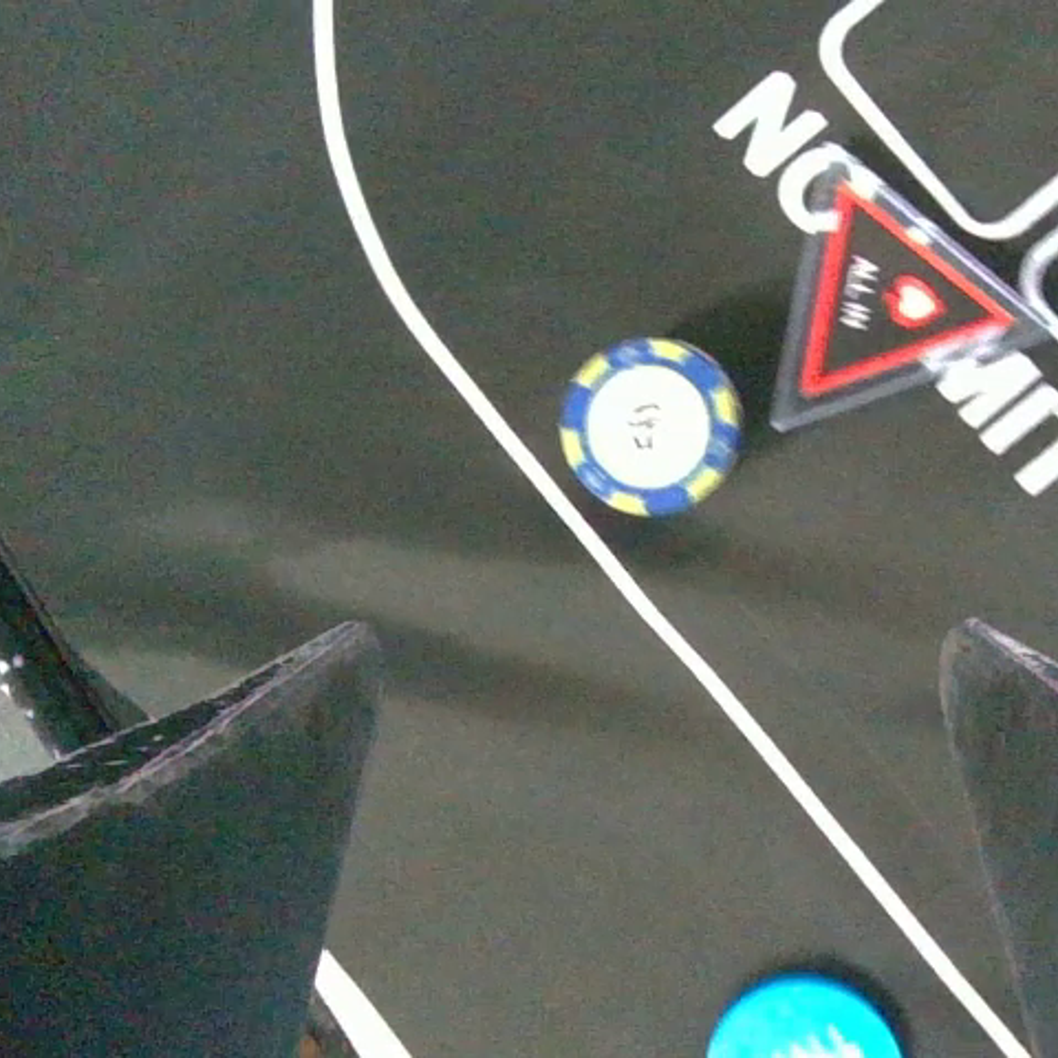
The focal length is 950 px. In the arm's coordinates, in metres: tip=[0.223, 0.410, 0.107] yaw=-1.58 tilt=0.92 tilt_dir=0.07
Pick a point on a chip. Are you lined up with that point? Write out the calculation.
Chip: at (649, 408)
Going straight down, the gripper lands at: (703, 610)
Error right in the image: about -0.010 m
Error up in the image: about 0.048 m
Image right, in the arm's axes = (cos(yaw), sin(yaw)) = (cos(-1.58), sin(-1.58)) = (-0.009, -1.000)
Image up, in the arm's axes = (-sin(yaw), cos(yaw)) = (1.000, -0.009)
Move = error right * image right + error up * image up = -0.010 * (-0.009, -1.000) + 0.048 * (1.000, -0.009) = (0.048, 0.010) m
New position = tip + move = (0.223, 0.410) + (0.048, 0.010) = (0.271, 0.420) m
Length of the move = sqrt(0.048^2 + 0.010^2) = 0.049 m
Lined up (within 0.02 m)? 0.049 >= 0.02, so no
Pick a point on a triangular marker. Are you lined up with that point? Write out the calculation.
Triangular marker: at (902, 303)
Going straight down, the gripper lands at: (703, 610)
Error right in the image: about 0.050 m
Error up in the image: about 0.075 m
Image right, in the arm's axes = (cos(yaw), sin(yaw)) = (cos(-1.58), sin(-1.58)) = (-0.009, -1.000)
Image up, in the arm's axes = (-sin(yaw), cos(yaw)) = (1.000, -0.009)
Move = error right * image right + error up * image up = 0.050 * (-0.009, -1.000) + 0.075 * (1.000, -0.009) = (0.075, -0.051) m
New position = tip + move = (0.223, 0.410) + (0.075, -0.051) = (0.298, 0.359) m
Length of the move = sqrt(0.075^2 + (-0.051)^2) = 0.091 m
Lined up (within 0.02 m)? 0.091 >= 0.02, so no
